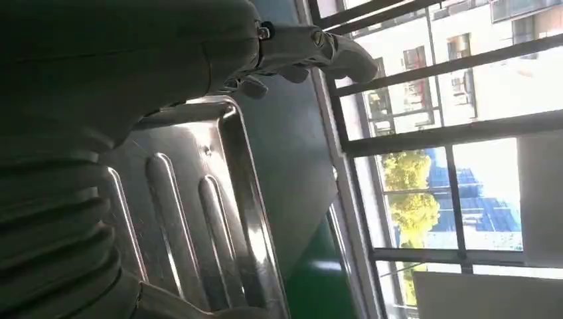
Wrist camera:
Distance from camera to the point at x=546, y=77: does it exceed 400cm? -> No.
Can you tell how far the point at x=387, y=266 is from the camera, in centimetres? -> Roughly 265cm.
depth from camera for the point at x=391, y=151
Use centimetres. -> Roughly 245cm.
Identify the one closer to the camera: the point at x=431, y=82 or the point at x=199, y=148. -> The point at x=199, y=148.
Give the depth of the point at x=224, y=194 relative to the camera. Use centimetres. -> Roughly 28cm.
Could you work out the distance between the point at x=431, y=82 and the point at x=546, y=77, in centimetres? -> Roughly 72cm.
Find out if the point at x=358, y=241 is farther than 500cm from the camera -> No.
